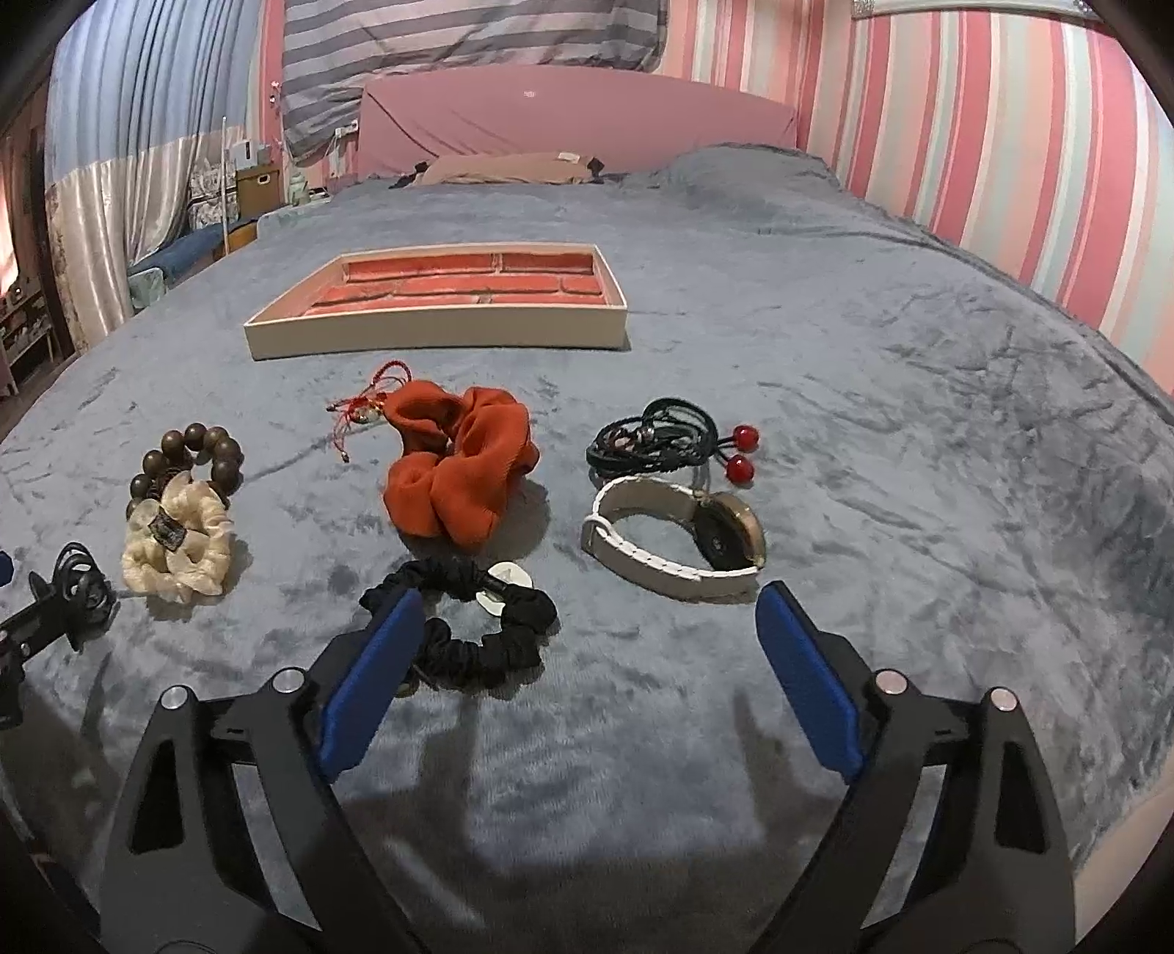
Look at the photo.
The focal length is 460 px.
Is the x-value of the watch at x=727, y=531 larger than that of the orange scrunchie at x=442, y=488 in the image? yes
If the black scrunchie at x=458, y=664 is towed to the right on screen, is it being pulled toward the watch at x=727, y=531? yes
